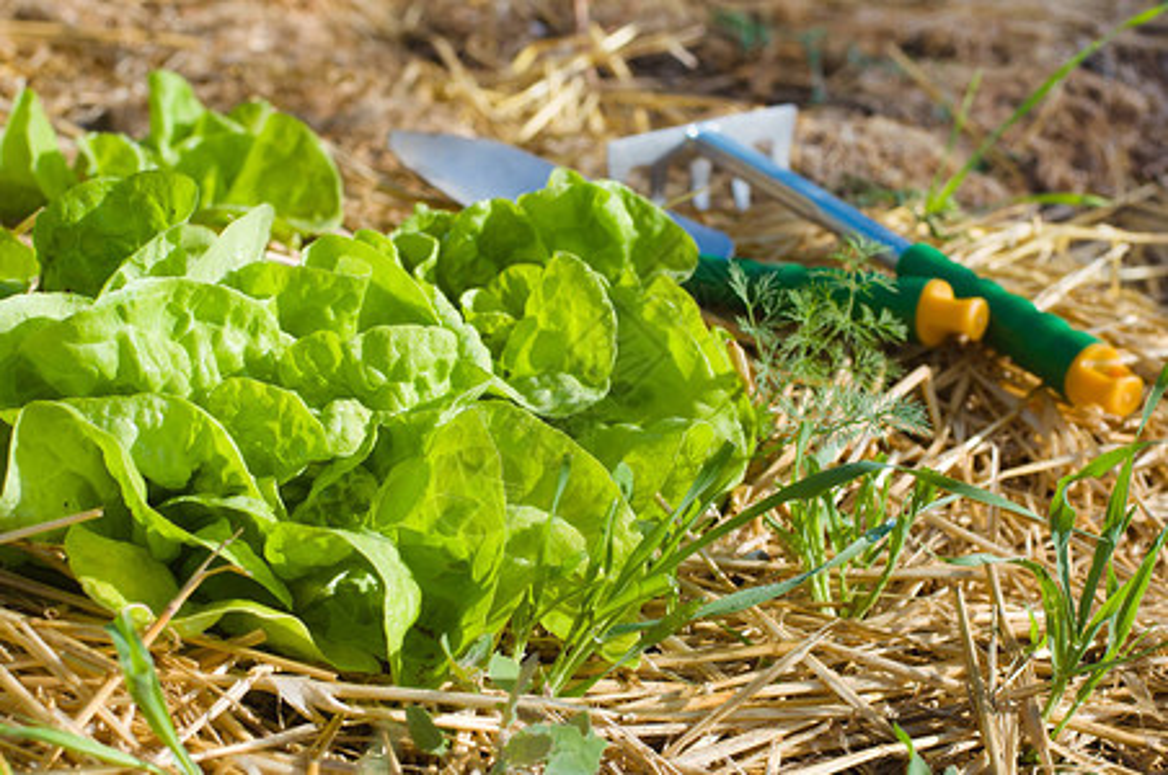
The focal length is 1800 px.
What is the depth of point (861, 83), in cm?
113.3
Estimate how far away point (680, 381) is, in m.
0.645
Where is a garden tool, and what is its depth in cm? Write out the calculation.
Position in the image: (717, 251)
Edges: (391, 143), (980, 334)
Apparent size = √((980 - 391)² + (334 - 143)²) = 619 px
Physical size ≈ 28.4 cm
Distance = focal length · physical size / apparent size = 1800 · 28.4 / 619 = 82.6 cm
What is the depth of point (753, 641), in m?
0.616
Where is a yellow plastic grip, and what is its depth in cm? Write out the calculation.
Position in the image: (1104, 381)
Edges: (1073, 362), (1138, 401)
Apparent size = √((1138 - 1073)² + (401 - 362)²) = 76 px
Physical size ≈ 2.9 cm
Distance = focal length · physical size / apparent size = 1800 · 2.9 / 76 = 68.7 cm
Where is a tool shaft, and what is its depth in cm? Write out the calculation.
Position in the image: (797, 192)
Edges: (691, 133), (903, 251)
Apparent size = √((903 - 691)² + (251 - 133)²) = 243 px
Physical size ≈ 11.2 cm
Distance = focal length · physical size / apparent size = 1800 · 11.2 / 243 = 83.0 cm
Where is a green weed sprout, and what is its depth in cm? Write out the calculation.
Position in the image: (830, 412)
Edges: (812, 282), (854, 616)
Apparent size = √((854 - 812)² + (616 - 282)²) = 337 px
Physical size ≈ 12.5 cm
Distance = focal length · physical size / apparent size = 1800 · 12.5 / 337 = 66.8 cm
